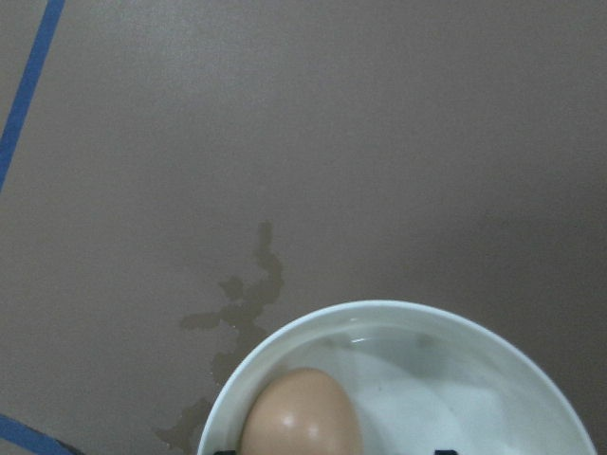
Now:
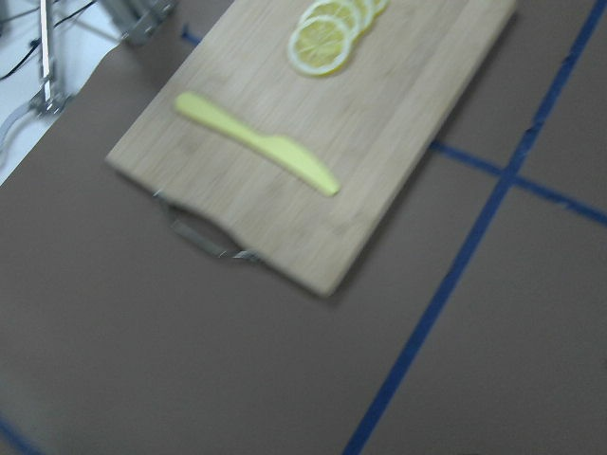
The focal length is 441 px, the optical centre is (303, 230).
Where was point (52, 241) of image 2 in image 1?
out of view
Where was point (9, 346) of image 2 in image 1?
out of view
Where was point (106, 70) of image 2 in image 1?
out of view
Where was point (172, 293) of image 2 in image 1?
out of view
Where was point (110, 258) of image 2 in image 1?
out of view
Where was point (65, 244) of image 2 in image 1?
out of view
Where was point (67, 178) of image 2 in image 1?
out of view
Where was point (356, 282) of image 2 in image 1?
out of view
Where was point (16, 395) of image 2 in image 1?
out of view
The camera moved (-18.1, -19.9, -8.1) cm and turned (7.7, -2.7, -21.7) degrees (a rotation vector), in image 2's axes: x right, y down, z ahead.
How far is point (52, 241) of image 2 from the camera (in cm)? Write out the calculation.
In image 1: out of view, so can't triangulate
Estimated depth ≈ 40.3 cm
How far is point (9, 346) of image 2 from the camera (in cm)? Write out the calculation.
In image 1: out of view, so can't triangulate
Estimated depth ≈ 37.7 cm
